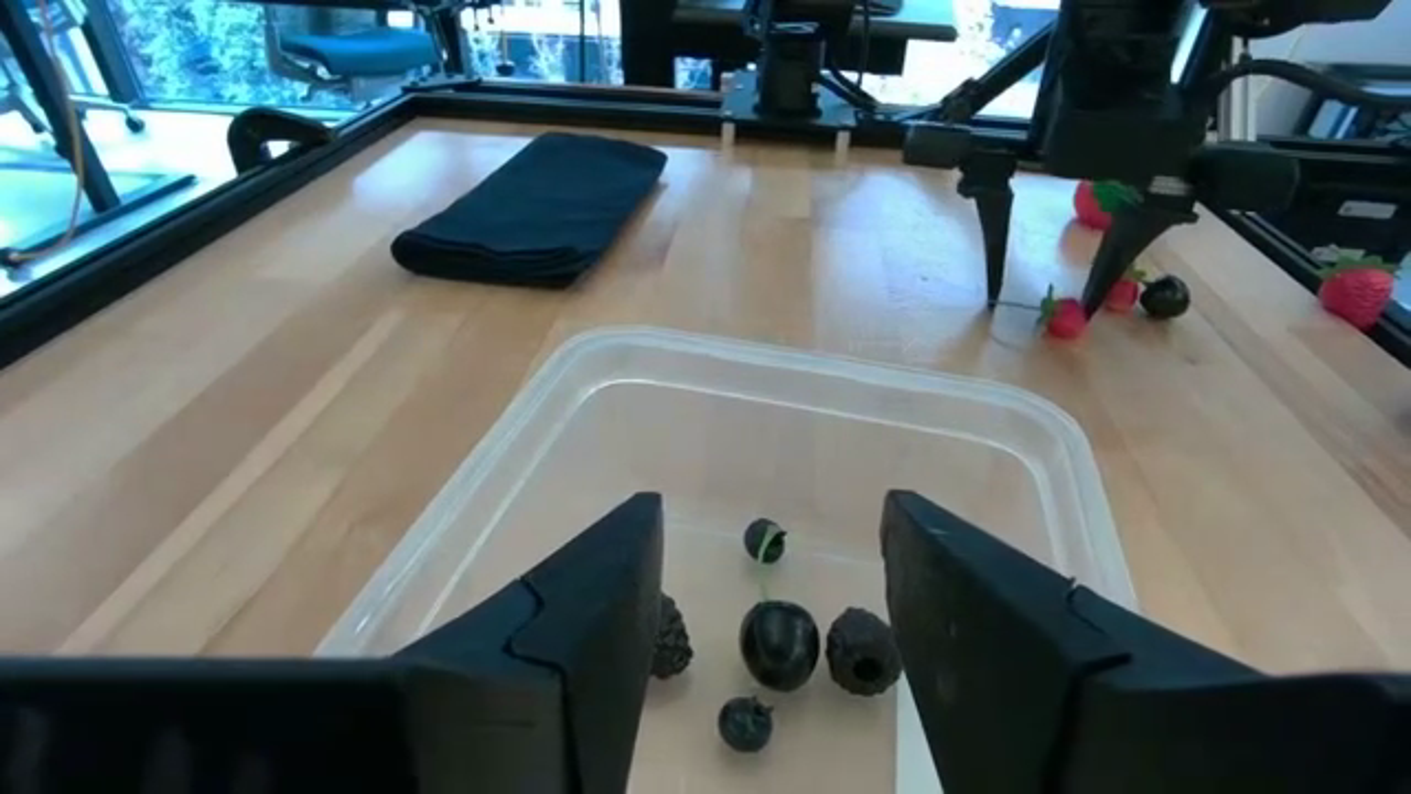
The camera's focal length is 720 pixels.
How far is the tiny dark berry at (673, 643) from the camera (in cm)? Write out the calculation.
Physical size: about 2.0 cm
Endpoints: (669, 675), (678, 609)
Apparent size = sqrt((678 - 669)^2 + (675 - 609)^2) = 67 px
Distance from the camera = focal length * physical size / apparent size = 720 * 2.0 / 67 = 21.5 cm
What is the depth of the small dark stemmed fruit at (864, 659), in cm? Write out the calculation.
Physical size: about 2.5 cm
Endpoints: (864, 609), (864, 695)
Apparent size = 695 - 609 = 86 px
Distance from the camera = focal length * physical size / apparent size = 720 * 2.5 / 86 = 20.9 cm
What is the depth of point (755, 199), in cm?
55.4
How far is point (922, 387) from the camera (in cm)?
24.3
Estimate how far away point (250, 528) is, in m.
0.259
